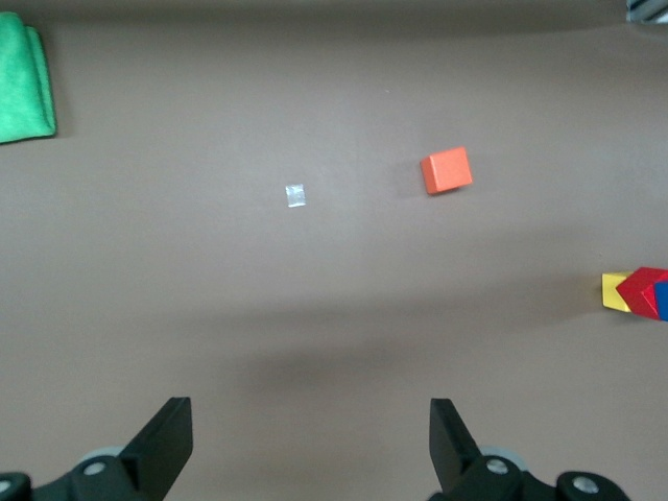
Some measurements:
Q: Could a parallel gripper set to 0.025 m close around the orange cube near 447,170? (yes/no)
A: no
Q: Need depth of the green cloth near 22,78 from the camera. Report lengths in m. Digits only.
A: 0.536
Q: Can you tell how far the orange cube near 447,170 is from the camera? Report lengths in m. Digits only.
A: 0.536
